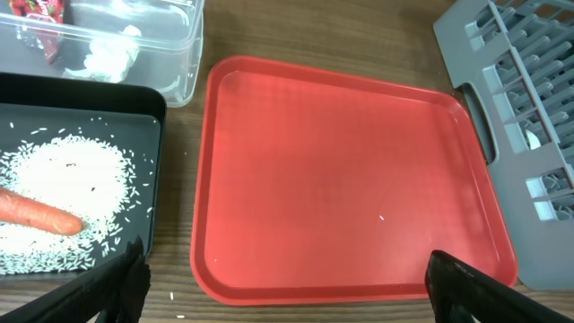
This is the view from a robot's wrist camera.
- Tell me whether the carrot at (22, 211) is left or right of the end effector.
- Left.
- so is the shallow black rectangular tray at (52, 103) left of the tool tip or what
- Yes.
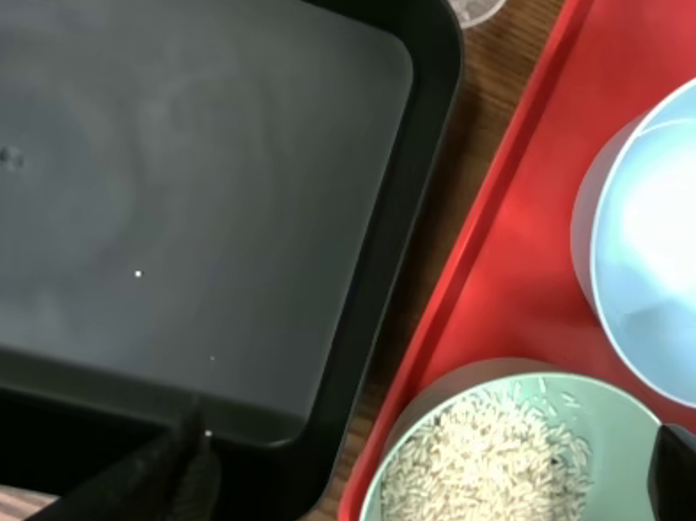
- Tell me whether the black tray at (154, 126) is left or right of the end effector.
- Left.
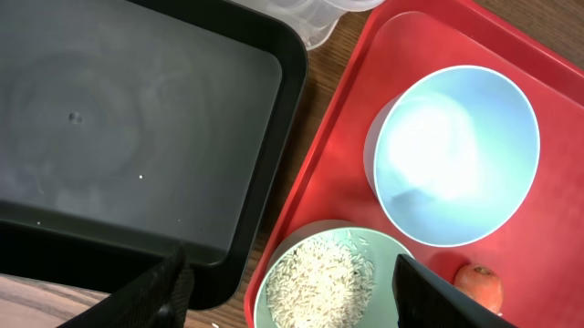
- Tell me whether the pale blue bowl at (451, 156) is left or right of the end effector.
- Right.
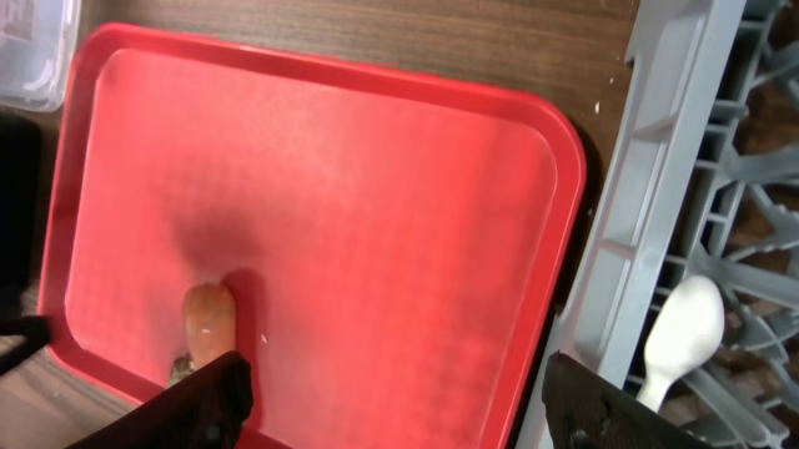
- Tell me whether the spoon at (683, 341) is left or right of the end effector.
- Right.
